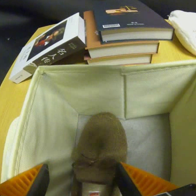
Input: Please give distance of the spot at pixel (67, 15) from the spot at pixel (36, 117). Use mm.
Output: 641 mm
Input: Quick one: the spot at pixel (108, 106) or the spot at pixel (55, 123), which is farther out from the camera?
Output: the spot at pixel (108, 106)
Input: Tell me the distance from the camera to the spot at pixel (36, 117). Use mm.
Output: 148 mm
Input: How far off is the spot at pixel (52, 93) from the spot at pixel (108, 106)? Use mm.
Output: 98 mm
